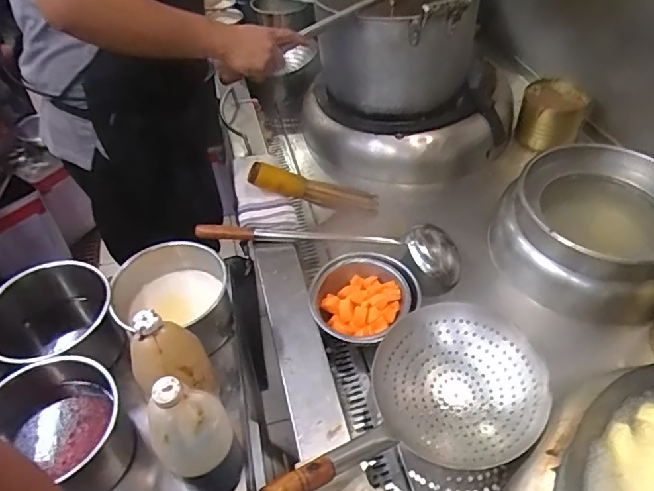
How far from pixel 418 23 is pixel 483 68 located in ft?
1.152

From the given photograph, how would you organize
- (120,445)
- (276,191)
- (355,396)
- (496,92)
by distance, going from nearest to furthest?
1. (120,445)
2. (355,396)
3. (276,191)
4. (496,92)

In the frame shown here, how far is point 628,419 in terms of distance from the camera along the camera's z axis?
1.895 feet

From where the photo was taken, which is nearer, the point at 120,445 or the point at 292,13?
the point at 120,445

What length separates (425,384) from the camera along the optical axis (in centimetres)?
77.9

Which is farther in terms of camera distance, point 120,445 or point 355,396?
point 355,396

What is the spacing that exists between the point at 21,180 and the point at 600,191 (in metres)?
1.753

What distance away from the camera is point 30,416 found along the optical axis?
26.89 inches

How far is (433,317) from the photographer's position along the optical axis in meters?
0.812

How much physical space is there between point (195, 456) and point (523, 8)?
4.971ft

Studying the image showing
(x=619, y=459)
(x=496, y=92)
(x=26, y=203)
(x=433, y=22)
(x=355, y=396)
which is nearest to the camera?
(x=619, y=459)

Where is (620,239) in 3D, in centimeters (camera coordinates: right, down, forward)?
(55.5, -1.1, 92.1)

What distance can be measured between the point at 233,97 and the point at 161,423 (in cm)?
91.8

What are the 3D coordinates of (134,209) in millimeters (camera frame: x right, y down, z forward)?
(-464, -86, 1206)

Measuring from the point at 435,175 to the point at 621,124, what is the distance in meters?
0.479

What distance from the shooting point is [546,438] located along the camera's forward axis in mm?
655

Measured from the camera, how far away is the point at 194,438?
0.549 meters

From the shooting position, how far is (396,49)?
1051 millimetres

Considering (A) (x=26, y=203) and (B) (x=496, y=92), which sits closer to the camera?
(B) (x=496, y=92)

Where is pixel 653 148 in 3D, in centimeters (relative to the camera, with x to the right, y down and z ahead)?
(71.9, -21.4, 107.0)

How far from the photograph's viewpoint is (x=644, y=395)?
59.9 cm

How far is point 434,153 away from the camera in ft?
3.746

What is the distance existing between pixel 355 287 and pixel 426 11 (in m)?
0.526
